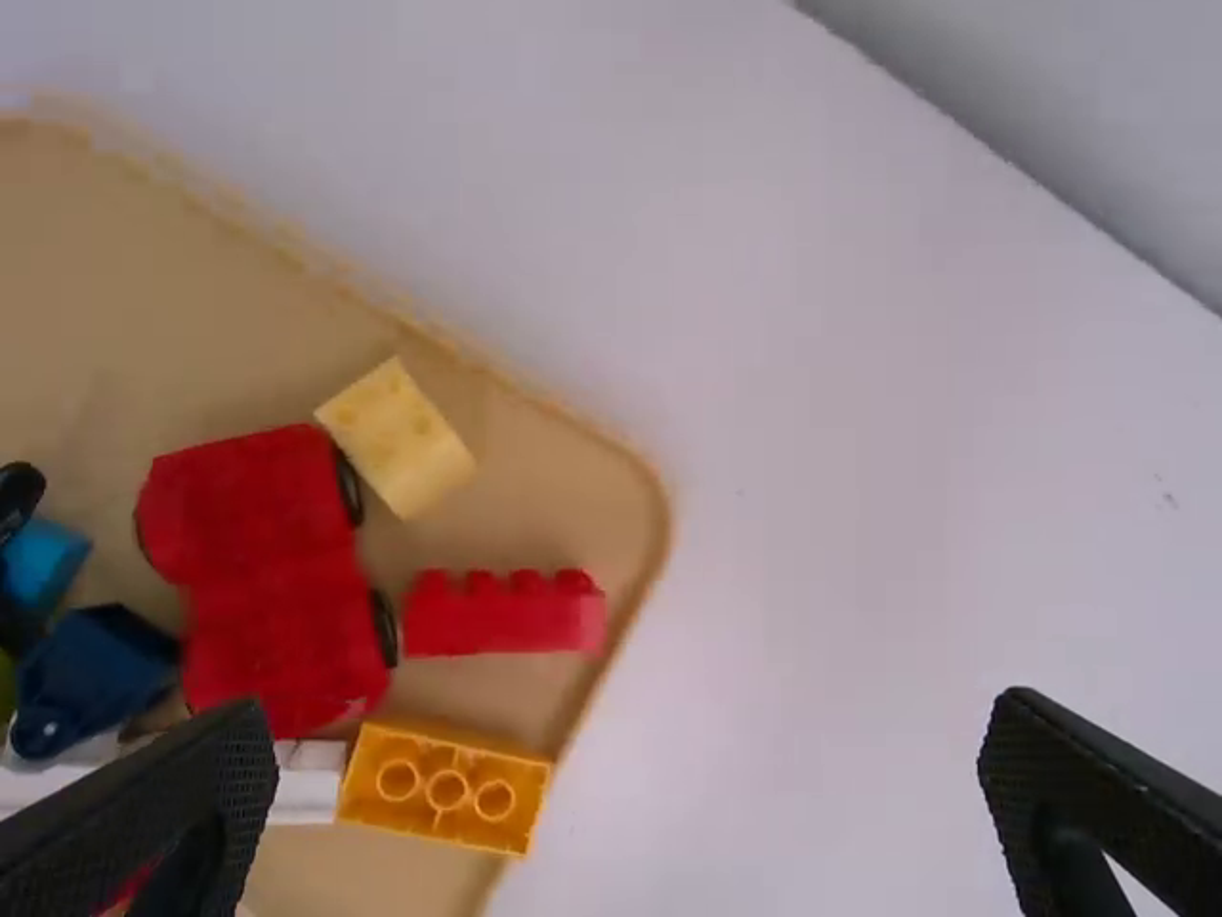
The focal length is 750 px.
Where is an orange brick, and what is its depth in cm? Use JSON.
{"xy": [445, 788], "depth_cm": 24.4}
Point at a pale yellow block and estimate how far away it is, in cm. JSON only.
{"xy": [396, 436], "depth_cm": 24.7}
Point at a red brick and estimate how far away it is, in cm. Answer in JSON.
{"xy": [506, 616], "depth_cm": 24.0}
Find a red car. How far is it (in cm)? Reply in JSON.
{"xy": [268, 575], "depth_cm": 22.6}
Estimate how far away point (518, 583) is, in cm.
24.9
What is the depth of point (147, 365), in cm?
24.7
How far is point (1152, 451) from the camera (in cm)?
33.9
